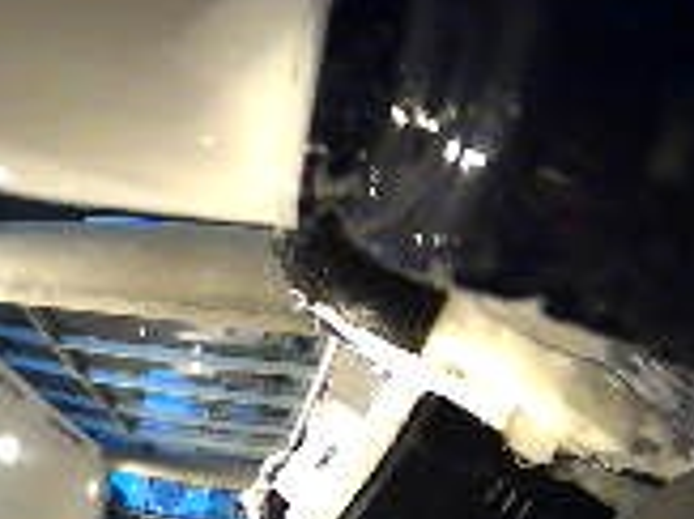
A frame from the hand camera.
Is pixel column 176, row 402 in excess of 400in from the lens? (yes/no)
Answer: No
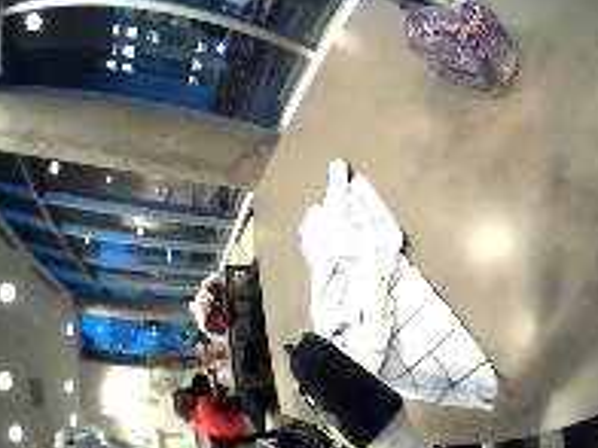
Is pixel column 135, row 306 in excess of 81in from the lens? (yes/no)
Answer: Yes
